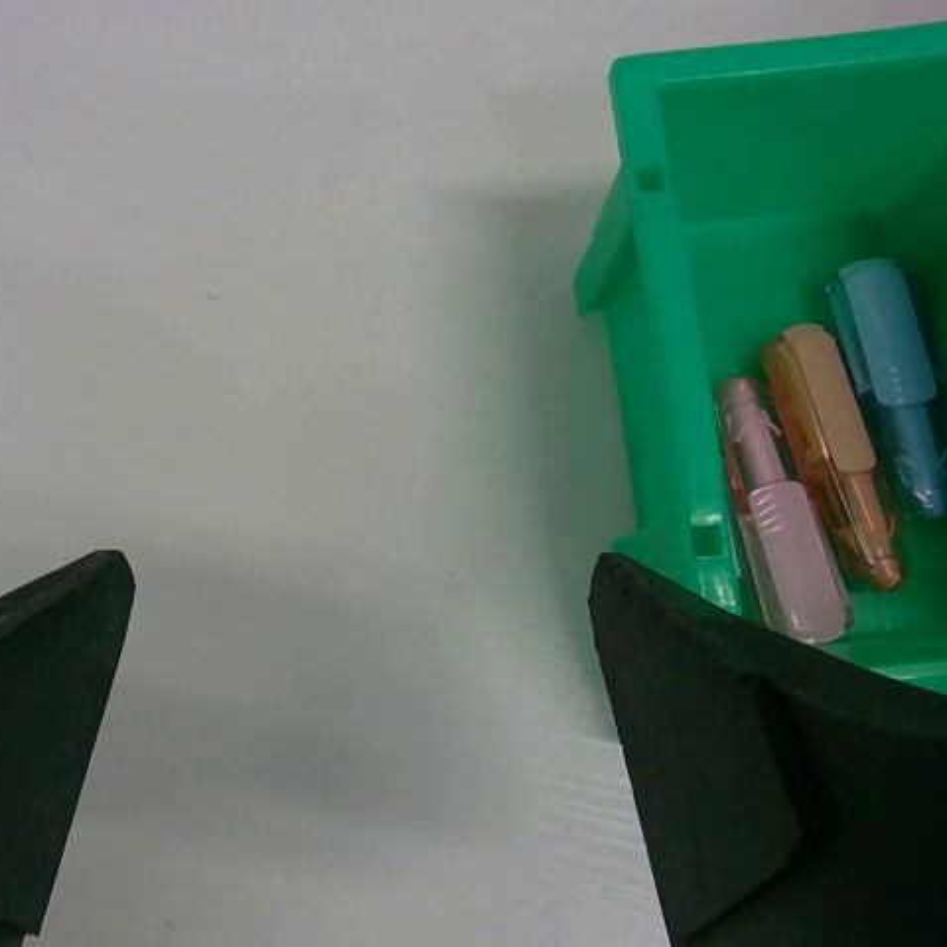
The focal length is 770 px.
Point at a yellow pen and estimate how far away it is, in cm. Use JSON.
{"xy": [825, 433], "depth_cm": 23.2}
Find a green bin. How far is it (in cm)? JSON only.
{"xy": [782, 162], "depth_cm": 23.1}
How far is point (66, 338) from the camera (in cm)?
27.3
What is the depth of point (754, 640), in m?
0.097
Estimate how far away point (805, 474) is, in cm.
23.6
